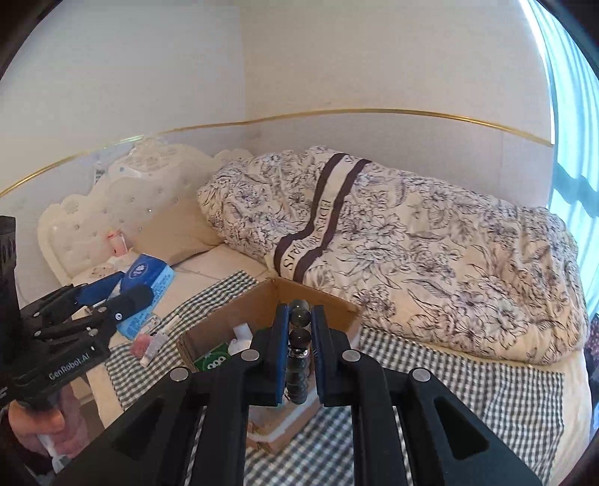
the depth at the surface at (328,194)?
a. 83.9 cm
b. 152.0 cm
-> a
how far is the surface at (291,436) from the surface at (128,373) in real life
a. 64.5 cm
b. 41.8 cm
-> b
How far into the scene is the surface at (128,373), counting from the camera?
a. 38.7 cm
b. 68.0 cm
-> a
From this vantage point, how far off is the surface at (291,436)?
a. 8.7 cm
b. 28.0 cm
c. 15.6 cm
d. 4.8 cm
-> b
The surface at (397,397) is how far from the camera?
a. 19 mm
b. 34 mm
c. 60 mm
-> c
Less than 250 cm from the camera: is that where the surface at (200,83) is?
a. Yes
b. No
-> a
